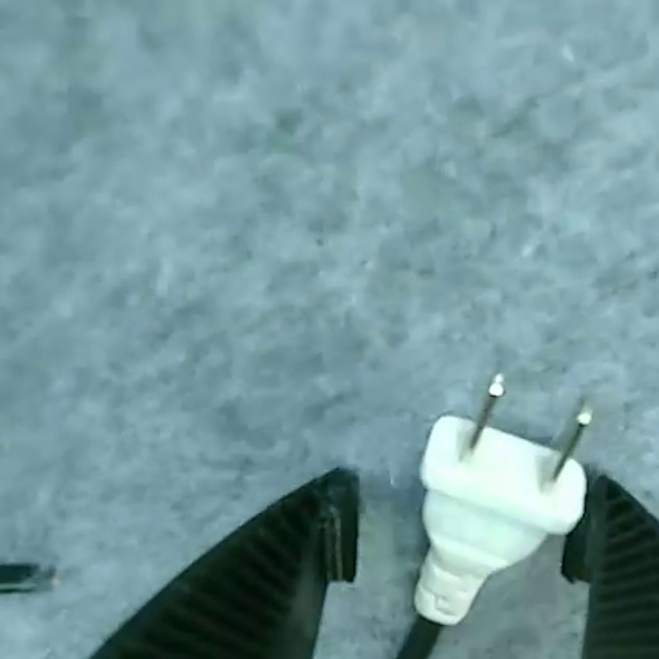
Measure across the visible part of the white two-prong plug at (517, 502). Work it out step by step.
Real size ≈ 2.4 cm
Edge pixels: (427, 497), (582, 507)
Size in pixels = √((582 − 427)² + (507 − 497)²) = 155 px
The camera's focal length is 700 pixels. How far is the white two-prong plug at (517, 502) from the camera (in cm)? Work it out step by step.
Depth = focal length × real size / size in pixels = 700 × 2.4 / 155 = 10.8 cm
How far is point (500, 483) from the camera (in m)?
0.11
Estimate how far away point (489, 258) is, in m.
0.09
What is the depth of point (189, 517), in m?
0.12
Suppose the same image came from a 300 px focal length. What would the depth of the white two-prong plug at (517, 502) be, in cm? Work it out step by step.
Depth = focal length × real size / size in pixels = 300 × 2.4 / 155 = 4.6 cm
